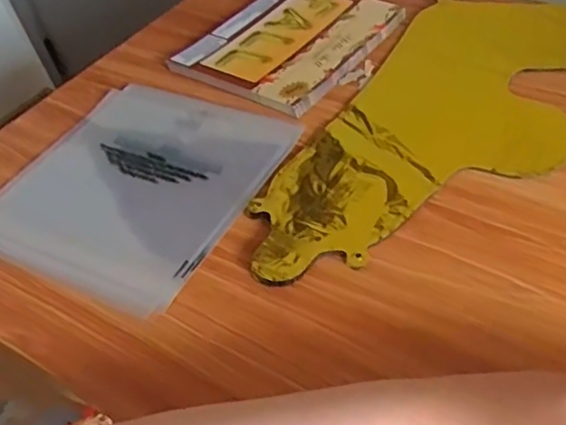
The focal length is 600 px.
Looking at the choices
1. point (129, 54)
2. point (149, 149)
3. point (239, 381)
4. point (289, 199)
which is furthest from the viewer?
point (129, 54)

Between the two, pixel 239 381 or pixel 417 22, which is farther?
pixel 417 22

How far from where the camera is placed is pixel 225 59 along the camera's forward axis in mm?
592

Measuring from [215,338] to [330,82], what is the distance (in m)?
0.26

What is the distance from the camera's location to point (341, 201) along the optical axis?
1.474 ft

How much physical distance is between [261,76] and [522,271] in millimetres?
301

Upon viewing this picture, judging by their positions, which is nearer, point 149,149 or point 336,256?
point 336,256

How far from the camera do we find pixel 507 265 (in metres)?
0.39

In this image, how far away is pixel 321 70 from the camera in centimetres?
55.6

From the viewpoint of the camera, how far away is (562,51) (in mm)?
529

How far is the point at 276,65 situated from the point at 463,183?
22.4cm

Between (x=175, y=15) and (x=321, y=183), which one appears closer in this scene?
(x=321, y=183)

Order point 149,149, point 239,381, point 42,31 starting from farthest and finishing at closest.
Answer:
1. point 42,31
2. point 149,149
3. point 239,381

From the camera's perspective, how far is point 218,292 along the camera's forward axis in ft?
1.35

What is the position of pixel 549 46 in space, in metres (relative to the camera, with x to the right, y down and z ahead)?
(0.250, -0.156, 0.536)

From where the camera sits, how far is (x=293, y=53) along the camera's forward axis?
1.909 feet

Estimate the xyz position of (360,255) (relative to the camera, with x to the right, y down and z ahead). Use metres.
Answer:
(0.054, 0.030, 0.413)

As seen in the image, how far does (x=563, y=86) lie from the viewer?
19.72 inches

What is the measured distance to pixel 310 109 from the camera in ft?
1.74

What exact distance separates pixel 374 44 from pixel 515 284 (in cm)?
30.1

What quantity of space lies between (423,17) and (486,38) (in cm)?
7.2

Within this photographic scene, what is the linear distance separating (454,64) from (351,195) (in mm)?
188

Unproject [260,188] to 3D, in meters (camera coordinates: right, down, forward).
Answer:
(-0.017, -0.019, 0.475)
